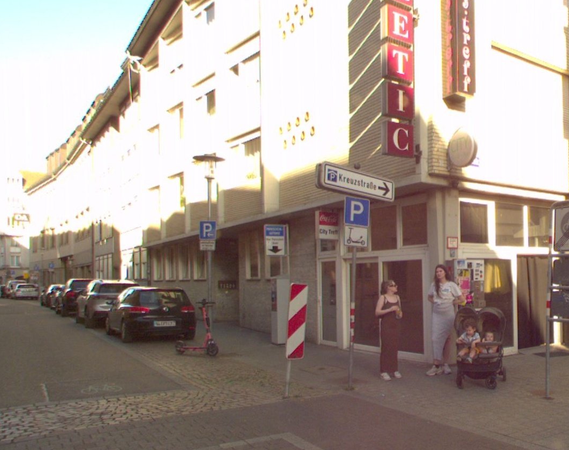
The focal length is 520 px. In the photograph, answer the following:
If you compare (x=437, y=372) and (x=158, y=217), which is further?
(x=158, y=217)

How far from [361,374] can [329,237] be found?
12.5ft

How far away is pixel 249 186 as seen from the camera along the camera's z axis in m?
16.3

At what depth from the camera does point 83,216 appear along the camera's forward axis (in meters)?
47.1

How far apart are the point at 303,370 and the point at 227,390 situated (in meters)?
1.83

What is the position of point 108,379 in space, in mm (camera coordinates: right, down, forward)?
(-2603, 2449, 9311)

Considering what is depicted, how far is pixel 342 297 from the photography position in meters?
11.5

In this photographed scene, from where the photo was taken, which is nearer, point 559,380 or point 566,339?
point 559,380

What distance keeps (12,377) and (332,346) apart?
5569mm

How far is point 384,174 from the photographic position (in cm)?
995

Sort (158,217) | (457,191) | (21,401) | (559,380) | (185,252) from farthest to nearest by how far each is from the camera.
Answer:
(158,217), (185,252), (457,191), (21,401), (559,380)

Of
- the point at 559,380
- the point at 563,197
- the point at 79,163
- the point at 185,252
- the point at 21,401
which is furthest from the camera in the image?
the point at 79,163

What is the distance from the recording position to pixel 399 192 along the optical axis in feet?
29.9

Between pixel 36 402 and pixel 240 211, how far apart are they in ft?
31.2

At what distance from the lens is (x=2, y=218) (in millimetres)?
83812

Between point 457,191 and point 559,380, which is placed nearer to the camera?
point 559,380

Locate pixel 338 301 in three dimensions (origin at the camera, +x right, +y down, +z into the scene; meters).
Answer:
(1.25, 1.67, 11.69)

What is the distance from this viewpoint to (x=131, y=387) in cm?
847

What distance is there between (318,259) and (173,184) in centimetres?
1317

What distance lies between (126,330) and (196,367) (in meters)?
5.04

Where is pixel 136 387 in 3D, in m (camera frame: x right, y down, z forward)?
(-2.03, 2.37, 8.50)

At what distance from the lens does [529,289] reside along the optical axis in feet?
32.2

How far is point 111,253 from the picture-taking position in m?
36.4
